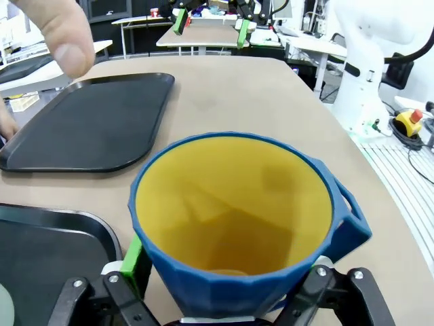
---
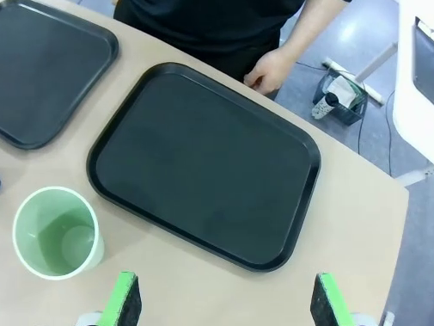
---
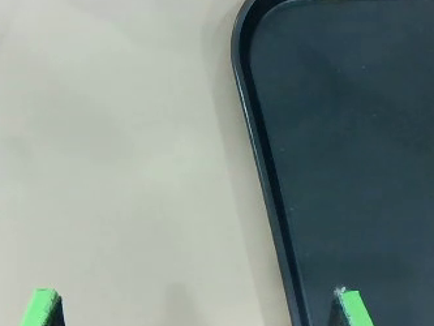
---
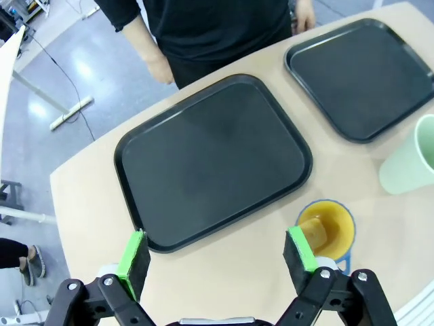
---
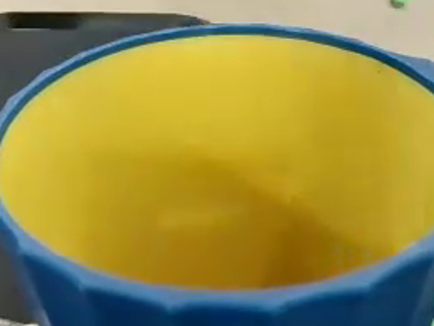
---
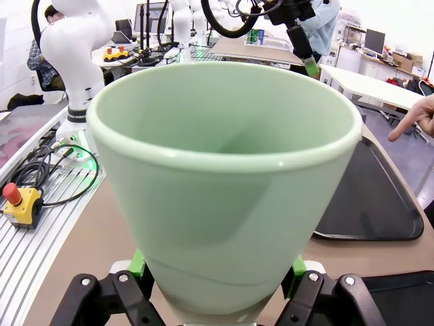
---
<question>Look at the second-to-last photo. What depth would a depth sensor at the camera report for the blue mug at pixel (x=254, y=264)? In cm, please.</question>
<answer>Around 14.7 centimeters.</answer>
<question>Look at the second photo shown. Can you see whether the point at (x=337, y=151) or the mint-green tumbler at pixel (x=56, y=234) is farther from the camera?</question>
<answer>The point at (x=337, y=151).</answer>
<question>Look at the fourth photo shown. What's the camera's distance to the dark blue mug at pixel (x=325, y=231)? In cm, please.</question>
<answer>Around 35.8 centimeters.</answer>
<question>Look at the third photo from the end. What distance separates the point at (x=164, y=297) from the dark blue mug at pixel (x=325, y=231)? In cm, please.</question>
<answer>Around 29.9 centimeters.</answer>
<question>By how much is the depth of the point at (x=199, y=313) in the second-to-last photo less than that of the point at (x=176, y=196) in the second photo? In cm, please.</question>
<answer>38.8 centimeters.</answer>
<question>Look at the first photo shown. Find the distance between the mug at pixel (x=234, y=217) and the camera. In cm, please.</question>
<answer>Around 14.0 centimeters.</answer>
